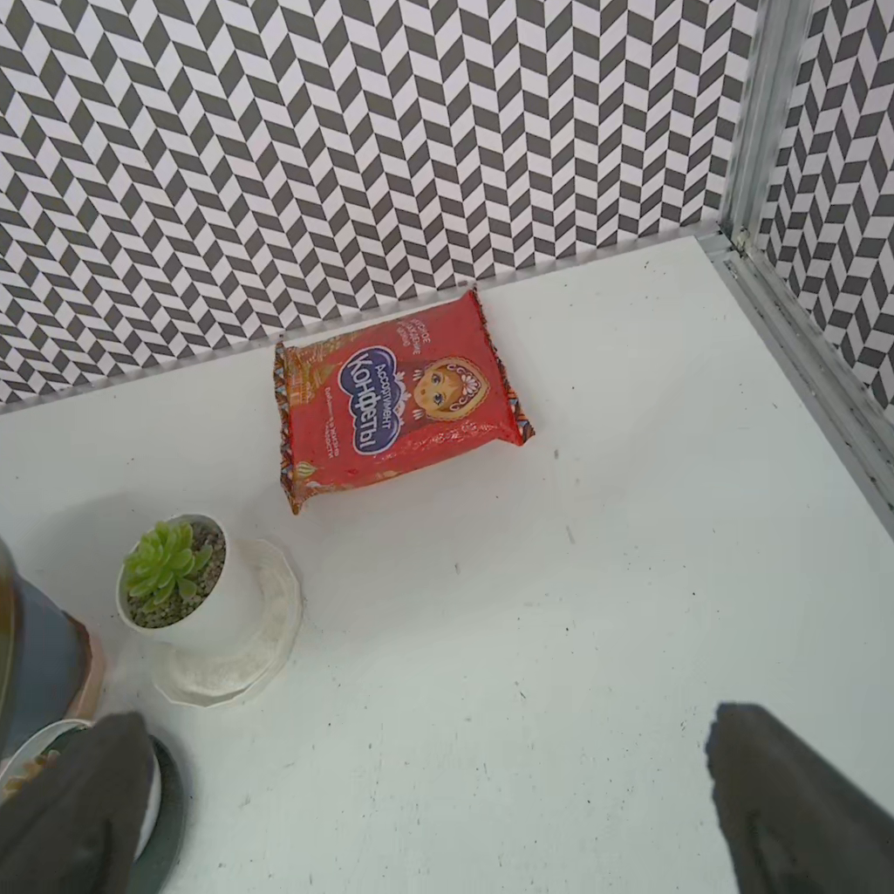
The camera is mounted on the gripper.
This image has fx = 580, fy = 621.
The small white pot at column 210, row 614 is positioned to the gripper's left.
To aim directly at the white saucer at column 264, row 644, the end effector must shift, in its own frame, down.
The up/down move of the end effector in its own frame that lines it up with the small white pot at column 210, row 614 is 238 mm down.
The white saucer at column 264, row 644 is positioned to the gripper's left.
